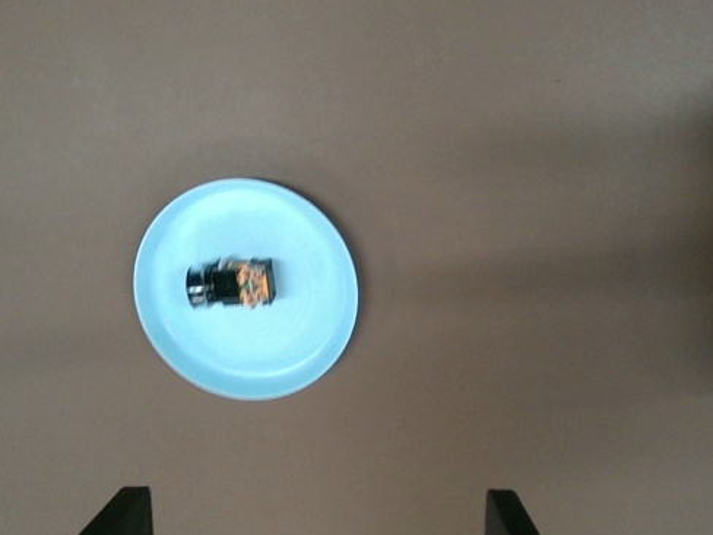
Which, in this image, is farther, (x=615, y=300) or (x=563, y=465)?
(x=563, y=465)

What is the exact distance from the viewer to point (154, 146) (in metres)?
0.454

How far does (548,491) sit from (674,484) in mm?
112

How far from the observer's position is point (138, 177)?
461 millimetres

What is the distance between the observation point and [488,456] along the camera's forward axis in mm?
500

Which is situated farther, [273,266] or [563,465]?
[563,465]

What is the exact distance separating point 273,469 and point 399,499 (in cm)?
12.1

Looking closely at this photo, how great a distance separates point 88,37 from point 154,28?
2.05 inches

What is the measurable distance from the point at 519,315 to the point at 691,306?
139mm

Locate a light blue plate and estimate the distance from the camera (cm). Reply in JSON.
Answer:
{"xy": [247, 363], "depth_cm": 48.9}

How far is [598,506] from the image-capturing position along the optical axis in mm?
506

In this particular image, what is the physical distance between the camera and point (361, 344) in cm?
48.2

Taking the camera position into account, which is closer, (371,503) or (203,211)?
(203,211)

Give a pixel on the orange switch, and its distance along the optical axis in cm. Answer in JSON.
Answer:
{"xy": [231, 285], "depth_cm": 44.6}

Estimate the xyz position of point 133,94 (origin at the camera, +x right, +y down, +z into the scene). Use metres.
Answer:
(-0.173, -0.134, 0.445)

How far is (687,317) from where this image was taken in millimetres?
460

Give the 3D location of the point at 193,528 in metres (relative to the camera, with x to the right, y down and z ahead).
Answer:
(-0.160, 0.256, 0.537)

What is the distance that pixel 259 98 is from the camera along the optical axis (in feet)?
1.446

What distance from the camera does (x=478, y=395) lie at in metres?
0.487
